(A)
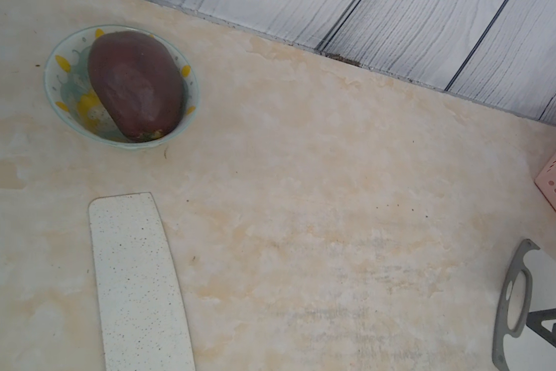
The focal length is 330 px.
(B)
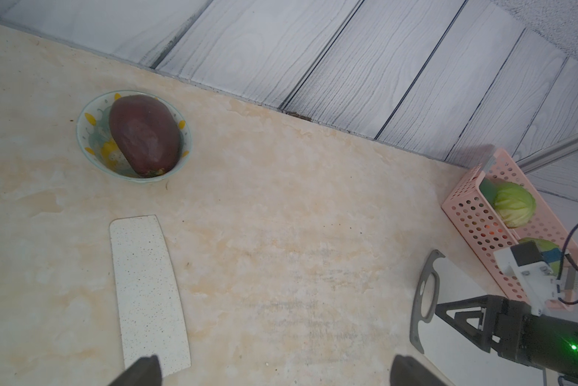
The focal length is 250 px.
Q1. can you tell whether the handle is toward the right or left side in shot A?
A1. right

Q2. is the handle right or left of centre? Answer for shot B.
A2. right

